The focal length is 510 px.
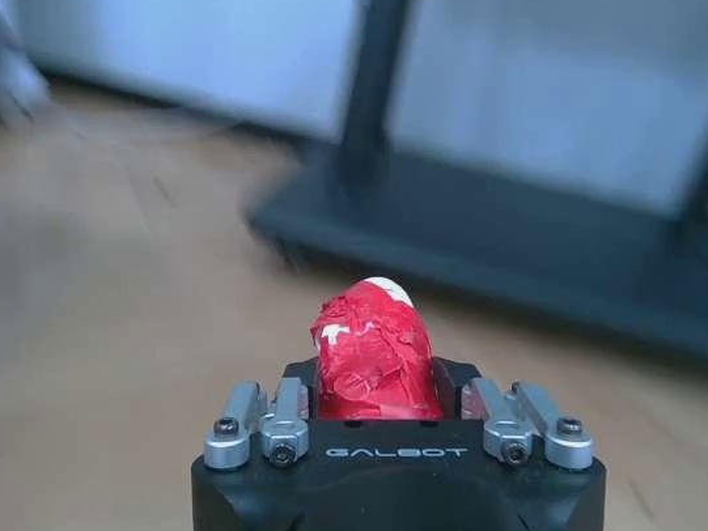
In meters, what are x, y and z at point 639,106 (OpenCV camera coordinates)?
(0.466, -0.260, 0.825)

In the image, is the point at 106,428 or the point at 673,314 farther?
the point at 673,314

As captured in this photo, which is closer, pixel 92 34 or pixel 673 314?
pixel 673 314

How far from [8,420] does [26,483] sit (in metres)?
0.060

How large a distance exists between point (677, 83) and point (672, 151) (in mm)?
109

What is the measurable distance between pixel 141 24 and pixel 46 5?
0.682 ft

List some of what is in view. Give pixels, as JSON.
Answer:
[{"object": "packet", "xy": [373, 357]}]

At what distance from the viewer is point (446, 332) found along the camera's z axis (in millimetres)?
566

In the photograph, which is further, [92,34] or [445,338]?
[92,34]

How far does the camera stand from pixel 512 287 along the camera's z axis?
529 mm

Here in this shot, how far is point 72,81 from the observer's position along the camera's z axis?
1.073 meters

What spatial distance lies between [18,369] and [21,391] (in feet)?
0.087

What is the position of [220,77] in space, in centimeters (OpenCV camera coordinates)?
(-26.1, -36.8, 99.0)

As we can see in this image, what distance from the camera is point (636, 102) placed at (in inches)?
32.48

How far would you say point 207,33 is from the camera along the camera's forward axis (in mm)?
957

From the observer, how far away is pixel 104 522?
319 millimetres

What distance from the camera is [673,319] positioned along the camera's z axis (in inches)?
20.42

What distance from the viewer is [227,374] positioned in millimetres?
456
